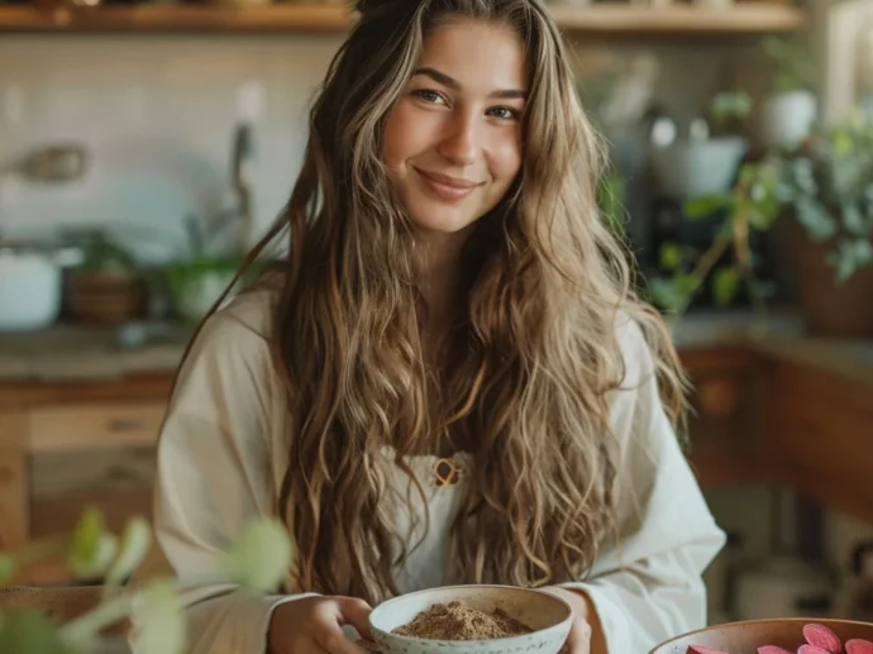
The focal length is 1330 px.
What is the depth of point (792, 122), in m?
3.092
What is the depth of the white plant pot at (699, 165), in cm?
311.3
